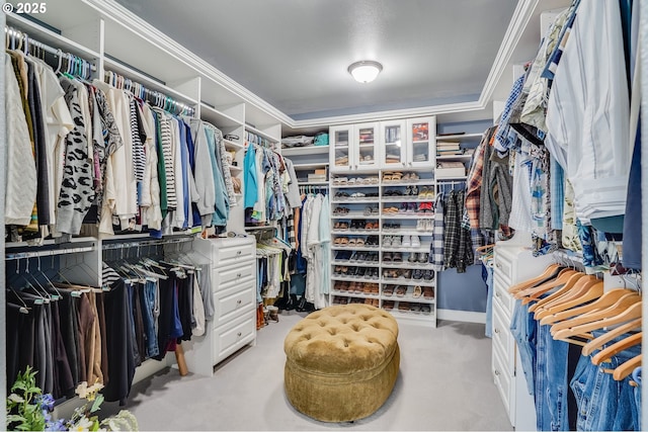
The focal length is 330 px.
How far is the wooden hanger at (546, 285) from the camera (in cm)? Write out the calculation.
Endpoints: (512, 296), (576, 270)
Actual size ≈ 29.6 cm
Apparent size = √((576 - 512)² + (296 - 270)²) = 69 px
Depth = focal length × actual size / apparent size = 330 × 29.6 / 69 = 141.6 cm
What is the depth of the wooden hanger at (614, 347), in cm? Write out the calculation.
Endpoints: (592, 361), (642, 336)
Actual size ≈ 13.9 cm
Apparent size = √((642 - 592)² + (361 - 336)²) = 56 px
Depth = focal length × actual size / apparent size = 330 × 13.9 / 56 = 81.9 cm
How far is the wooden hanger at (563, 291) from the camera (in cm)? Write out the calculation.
Endpoints: (532, 312), (582, 273)
Actual size ≈ 25.2 cm
Apparent size = √((582 - 532)² + (312 - 273)²) = 63 px
Depth = focal length × actual size / apparent size = 330 × 25.2 / 63 = 132.0 cm
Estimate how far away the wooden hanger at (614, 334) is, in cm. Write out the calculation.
Endpoints: (582, 351), (641, 320)
Actual size ≈ 17.3 cm
Apparent size = √((641 - 582)² + (351 - 320)²) = 67 px
Depth = focal length × actual size / apparent size = 330 × 17.3 / 67 = 85.2 cm
